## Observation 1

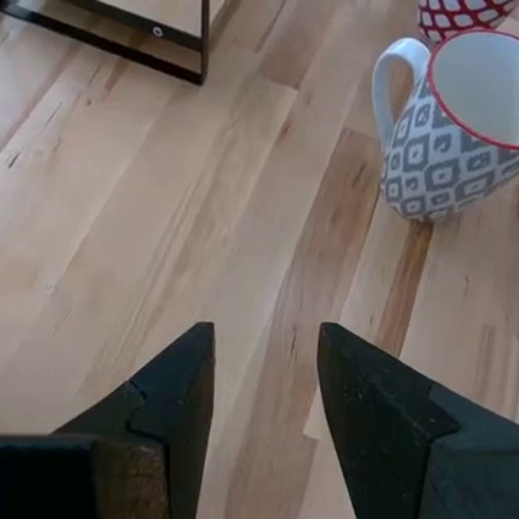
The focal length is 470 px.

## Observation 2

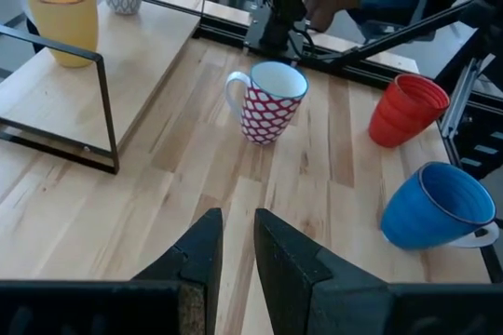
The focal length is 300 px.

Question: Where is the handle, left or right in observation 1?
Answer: right

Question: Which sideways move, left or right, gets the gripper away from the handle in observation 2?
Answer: left

